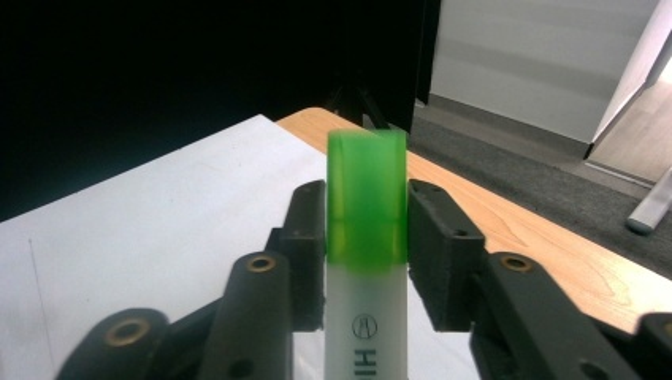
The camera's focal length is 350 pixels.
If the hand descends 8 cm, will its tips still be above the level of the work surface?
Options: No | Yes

Yes

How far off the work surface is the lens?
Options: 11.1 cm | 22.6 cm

22.6 cm

